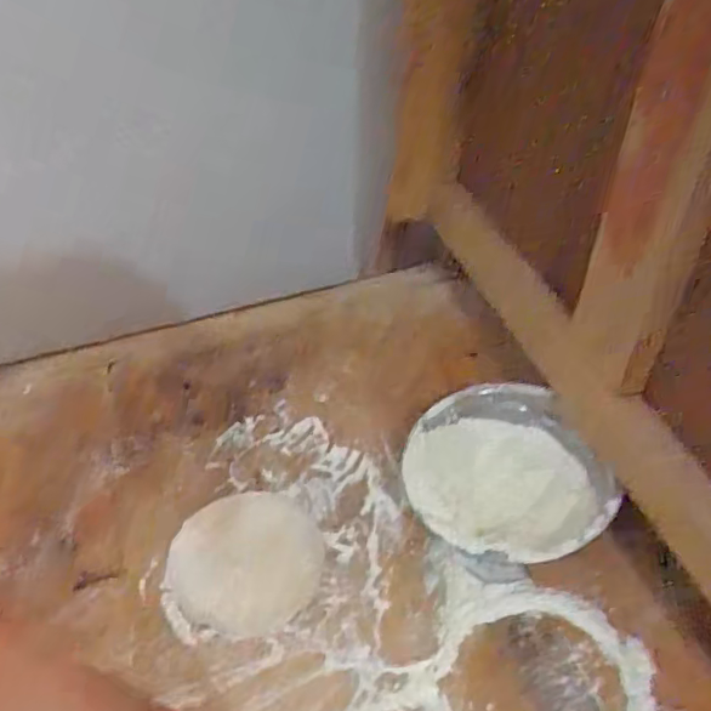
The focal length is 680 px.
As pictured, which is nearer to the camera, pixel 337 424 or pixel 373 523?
pixel 373 523

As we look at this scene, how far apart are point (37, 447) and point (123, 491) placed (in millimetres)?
115

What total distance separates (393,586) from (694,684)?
0.618ft

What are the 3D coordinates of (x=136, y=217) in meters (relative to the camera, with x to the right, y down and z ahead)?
(-0.230, -0.145, 0.715)

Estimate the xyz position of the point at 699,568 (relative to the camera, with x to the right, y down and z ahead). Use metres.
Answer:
(0.218, 0.135, 0.431)

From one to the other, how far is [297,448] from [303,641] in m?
0.158

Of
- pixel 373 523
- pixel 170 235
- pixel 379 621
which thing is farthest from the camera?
pixel 170 235

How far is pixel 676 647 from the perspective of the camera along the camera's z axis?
41.5 centimetres

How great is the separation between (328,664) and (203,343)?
332mm

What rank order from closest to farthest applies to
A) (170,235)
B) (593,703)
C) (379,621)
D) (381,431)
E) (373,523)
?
1. (593,703)
2. (379,621)
3. (373,523)
4. (381,431)
5. (170,235)

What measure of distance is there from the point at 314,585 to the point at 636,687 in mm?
207

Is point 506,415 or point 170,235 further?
point 170,235

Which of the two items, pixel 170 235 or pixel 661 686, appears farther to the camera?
pixel 170 235

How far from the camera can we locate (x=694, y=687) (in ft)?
1.312

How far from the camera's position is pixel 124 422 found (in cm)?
59.7

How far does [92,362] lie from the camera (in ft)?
2.135

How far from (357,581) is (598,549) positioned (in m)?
0.164

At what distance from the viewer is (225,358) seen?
64.3cm

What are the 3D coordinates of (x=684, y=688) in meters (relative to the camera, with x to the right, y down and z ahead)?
(0.194, 0.196, 0.401)

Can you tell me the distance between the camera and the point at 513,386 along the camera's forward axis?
51.7cm

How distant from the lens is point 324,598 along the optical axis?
17.92 inches

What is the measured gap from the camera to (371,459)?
0.537 meters

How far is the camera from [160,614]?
458mm
